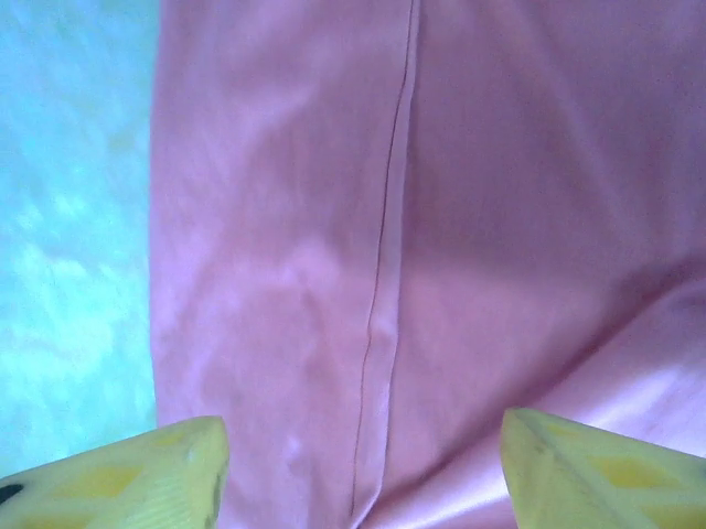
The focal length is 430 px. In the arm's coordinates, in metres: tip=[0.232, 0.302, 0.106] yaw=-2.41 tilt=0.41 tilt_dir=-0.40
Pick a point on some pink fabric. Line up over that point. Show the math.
Pink fabric: at (430, 208)
Where the gripper would land: (402, 334)
Offset right in the image ≈ 0.012 m
Offset up in the image ≈ 0.054 m
Image right, in the arm's axes = (cos(yaw), sin(yaw)) = (cos(-2.41), sin(-2.41)) = (-0.744, -0.668)
Image up, in the arm's axes = (-sin(yaw), cos(yaw)) = (0.668, -0.744)
Move = offset right × image right + offset up × image up = 0.012 × (-0.744, -0.668) + 0.054 × (0.668, -0.744) = (0.027, -0.048) m
New position = tip + move = (0.232, 0.302) + (0.027, -0.048) = (0.259, 0.254) m
Length of the move = √(0.027² + (-0.048)²) = 0.055 m
Already lined up (within 0.02 m)? 0.055 ≥ 0.02, so no
